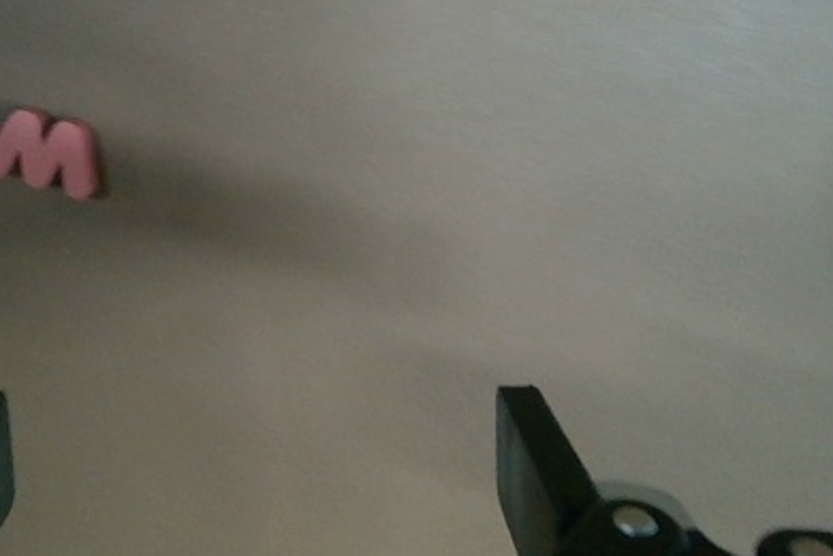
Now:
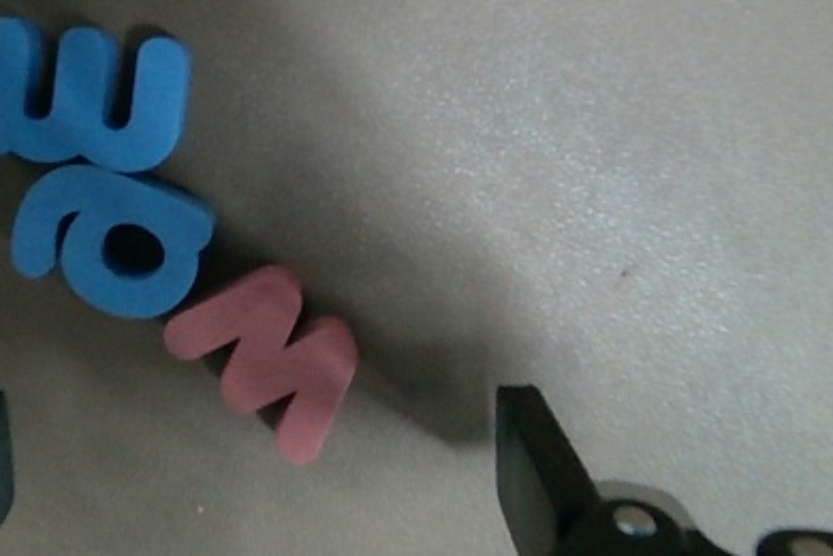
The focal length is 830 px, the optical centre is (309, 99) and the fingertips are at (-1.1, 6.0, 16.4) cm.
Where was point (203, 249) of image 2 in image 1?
out of view
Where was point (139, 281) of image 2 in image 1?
out of view
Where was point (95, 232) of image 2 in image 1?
out of view
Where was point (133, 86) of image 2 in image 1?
out of view
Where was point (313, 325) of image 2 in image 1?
[52, 127]
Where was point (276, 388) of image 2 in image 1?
[50, 166]
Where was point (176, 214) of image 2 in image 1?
out of view
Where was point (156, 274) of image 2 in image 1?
out of view
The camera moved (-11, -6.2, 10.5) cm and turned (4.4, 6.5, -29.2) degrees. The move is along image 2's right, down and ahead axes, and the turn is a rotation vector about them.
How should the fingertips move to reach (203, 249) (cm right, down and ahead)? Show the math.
In image 1: out of view, so can't triangulate
Depth ≈ 15.3 cm
Right of the camera = (x − centre x) × depth / focal length = (203 − 309) × 15.3 / 830 = -2.0 cm
Down from the camera = (y − centre y) × depth / focal length = (249 − 99) × 15.3 / 830 = 2.8 cm
Offset = (right, down, depth) − fingertips = (-2.0, 2.8, 15.3) − (-1.1, 6.0, 16.4) = (-0.9, -3.2, -1.1) cm
Is that point where the fingertips would close? no
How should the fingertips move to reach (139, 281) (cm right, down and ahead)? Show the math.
In image 1: out of view, so can't triangulate
Depth ≈ 14.5 cm
Right of the camera = (x − centre x) × depth / focal length = (139 − 309) × 14.5 / 830 = -3.0 cm
Down from the camera = (y − centre y) × depth / focal length = (281 − 99) × 14.5 / 830 = 3.2 cm
Offset = (right, down, depth) − fingertips = (-3.0, 3.2, 14.5) − (-1.1, 6.0, 16.4) = (-1.9, -2.8, -1.9) cm
Is that point where the fingertips would close? no
